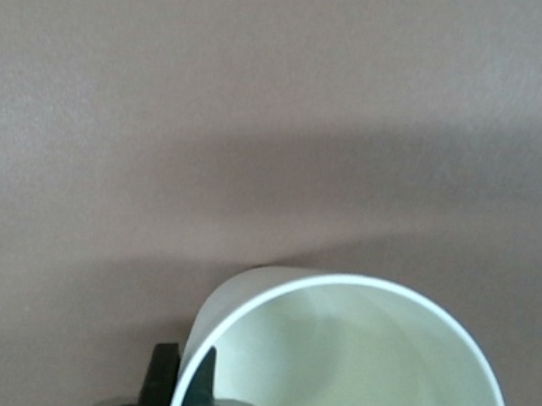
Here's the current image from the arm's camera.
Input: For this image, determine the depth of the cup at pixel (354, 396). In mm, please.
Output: The depth is 194 mm.
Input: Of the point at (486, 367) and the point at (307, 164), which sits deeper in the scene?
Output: The point at (307, 164), by depth.
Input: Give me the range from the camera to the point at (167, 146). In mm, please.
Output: The depth is 194 mm.
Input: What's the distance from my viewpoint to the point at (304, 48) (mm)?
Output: Its depth is about 197 mm.
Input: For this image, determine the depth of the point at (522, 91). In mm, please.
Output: Close to 207 mm.
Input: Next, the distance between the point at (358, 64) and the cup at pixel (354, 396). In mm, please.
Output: 117 mm
